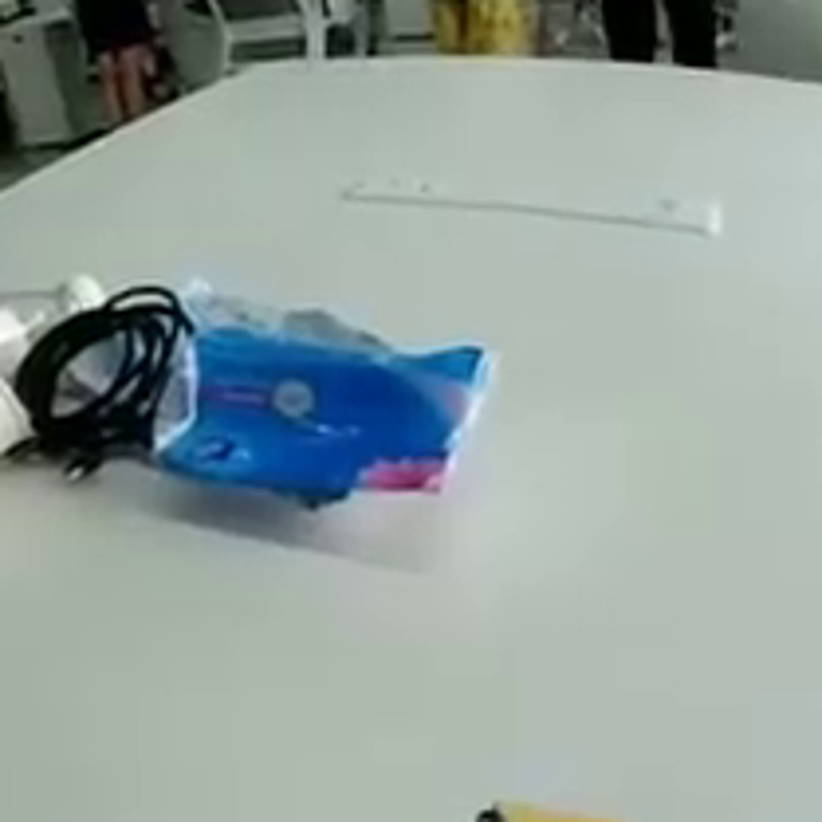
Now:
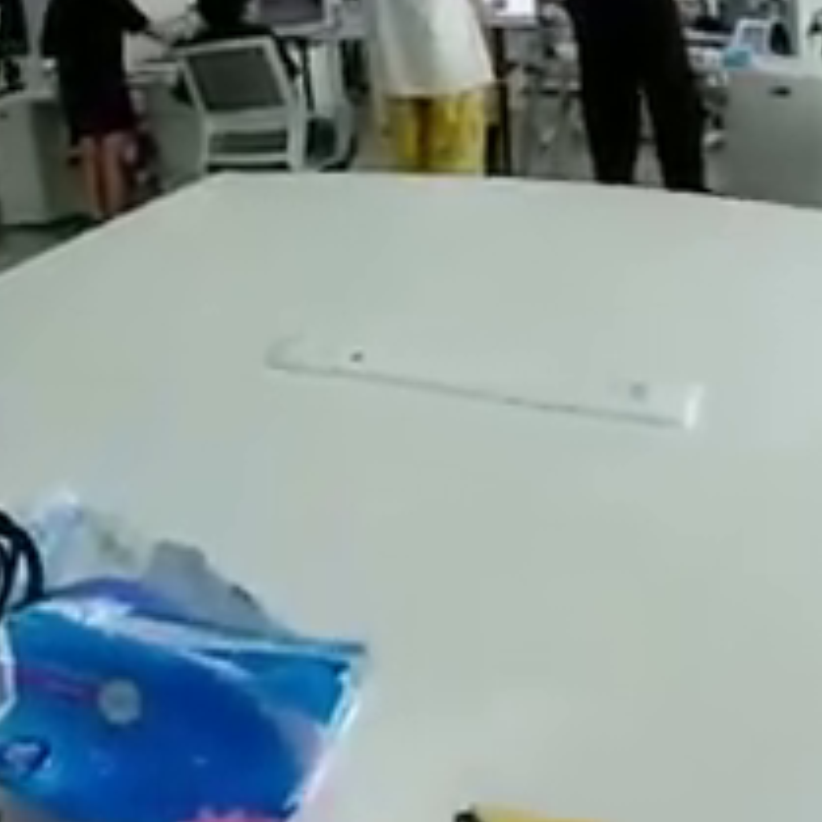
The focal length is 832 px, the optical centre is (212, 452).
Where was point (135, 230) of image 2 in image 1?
[209, 102]
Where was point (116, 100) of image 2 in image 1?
[134, 15]
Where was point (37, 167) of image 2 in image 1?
[56, 87]
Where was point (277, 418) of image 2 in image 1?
[364, 233]
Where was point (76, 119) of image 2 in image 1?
[94, 37]
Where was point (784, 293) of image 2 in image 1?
[791, 142]
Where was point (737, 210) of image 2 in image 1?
[753, 83]
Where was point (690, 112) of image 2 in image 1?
[705, 12]
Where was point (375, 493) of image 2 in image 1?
[460, 277]
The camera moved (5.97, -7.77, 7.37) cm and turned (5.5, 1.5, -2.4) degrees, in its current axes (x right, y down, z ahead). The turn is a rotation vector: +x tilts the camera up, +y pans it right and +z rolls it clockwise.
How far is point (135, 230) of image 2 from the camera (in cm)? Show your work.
Match in image 1: (209, 102)
Lens distortion: too large to triangulate
Estimated depth ≈ 101.5 cm
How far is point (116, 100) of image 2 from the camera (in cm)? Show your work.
Match in image 1: (134, 15)
Lens distortion: too large to triangulate
Estimated depth ≈ 360.8 cm
